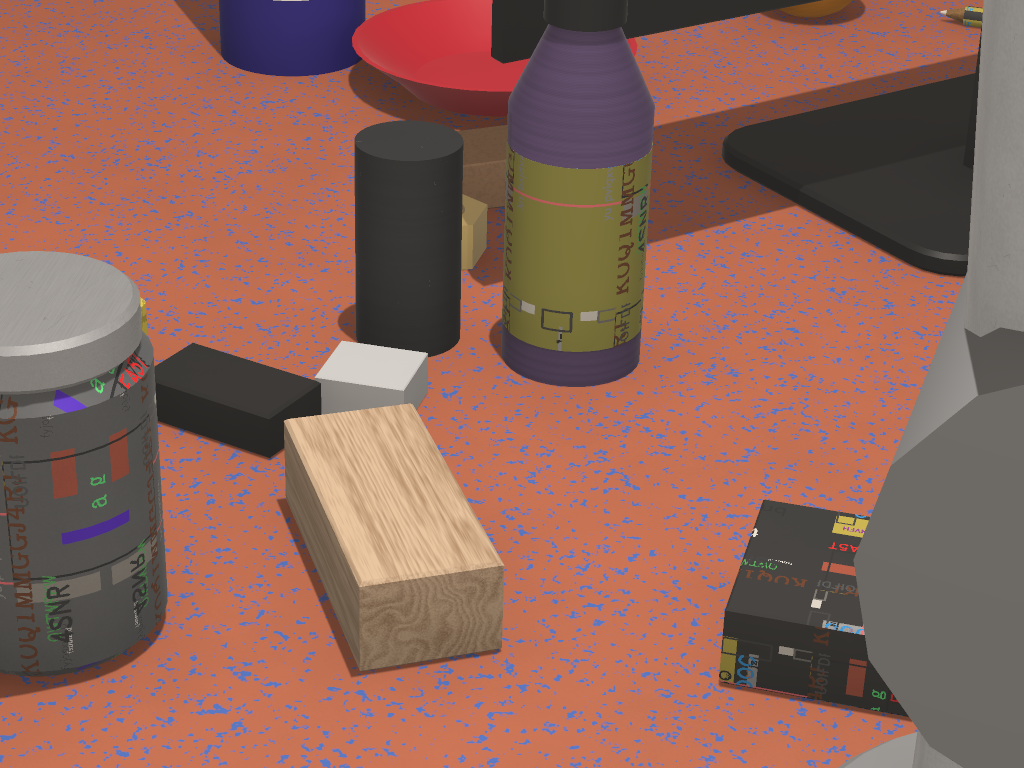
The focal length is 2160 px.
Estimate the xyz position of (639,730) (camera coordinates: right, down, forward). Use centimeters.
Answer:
(3.7, 10.1, 63.0)

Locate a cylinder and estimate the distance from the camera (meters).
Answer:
(408, 235), 0.808 meters

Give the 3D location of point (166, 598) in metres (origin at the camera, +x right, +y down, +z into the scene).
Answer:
(-0.107, 0.066, 0.670)

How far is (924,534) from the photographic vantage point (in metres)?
0.429

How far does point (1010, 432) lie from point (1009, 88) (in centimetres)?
6.6

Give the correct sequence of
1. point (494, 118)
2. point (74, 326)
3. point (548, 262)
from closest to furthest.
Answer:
point (74, 326)
point (548, 262)
point (494, 118)

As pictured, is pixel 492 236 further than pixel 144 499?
Yes

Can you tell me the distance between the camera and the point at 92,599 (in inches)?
24.91

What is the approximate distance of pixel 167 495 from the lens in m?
0.739

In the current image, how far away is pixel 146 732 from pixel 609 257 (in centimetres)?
26.6

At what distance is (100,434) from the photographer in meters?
0.611

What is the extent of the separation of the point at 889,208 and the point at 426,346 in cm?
23.9

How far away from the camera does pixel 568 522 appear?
0.731 meters

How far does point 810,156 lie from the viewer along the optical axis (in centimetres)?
100.1

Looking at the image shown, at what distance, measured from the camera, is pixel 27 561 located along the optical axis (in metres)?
0.620

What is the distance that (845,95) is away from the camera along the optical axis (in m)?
1.102

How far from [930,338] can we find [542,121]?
19.5 centimetres
